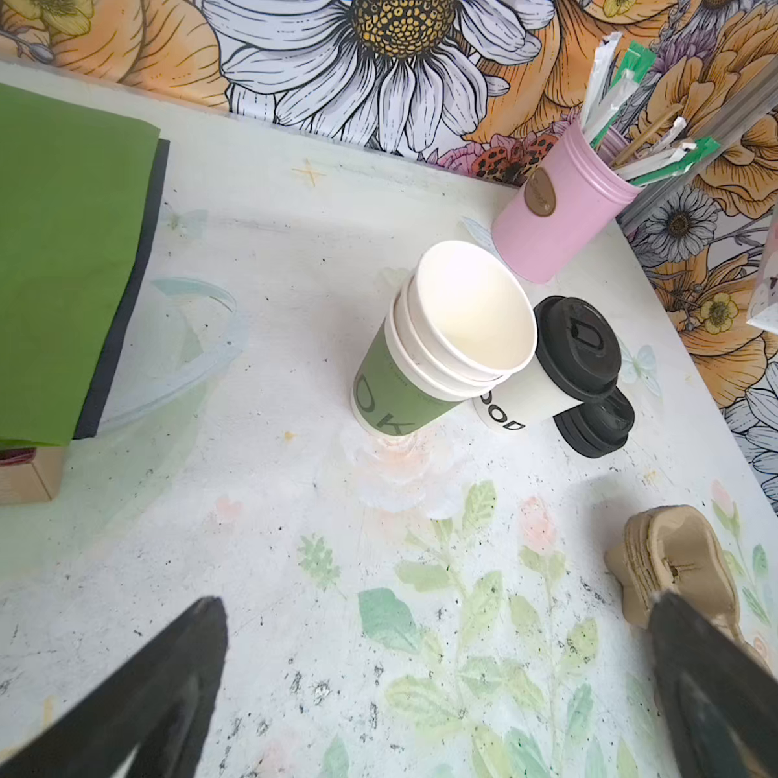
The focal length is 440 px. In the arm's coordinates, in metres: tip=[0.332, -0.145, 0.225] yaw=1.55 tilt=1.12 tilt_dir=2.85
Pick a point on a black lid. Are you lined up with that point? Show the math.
Black lid: at (579, 349)
Going straight down, the gripper lands at: (255, 665)
Error right in the image ≈ 0.172 m
Error up in the image ≈ 0.189 m
Image right, in the arm's axes = (cos(yaw), sin(yaw)) = (cos(1.55), sin(1.55)) = (0.021, 1.000)
Image up, in the arm's axes = (-sin(yaw), cos(yaw)) = (-1.000, 0.021)
Move = error right × image right + error up × image up = 0.172 × (0.021, 1.000) + 0.189 × (-1.000, 0.021) = (-0.185, 0.176) m
Goal = tip + move = (0.332, -0.145) + (-0.185, 0.176) = (0.147, 0.031) m
Length of the move = √((-0.185)² + 0.176²) = 0.255 m
Lined up (within 0.02 m)? 0.255 ≥ 0.02, so no
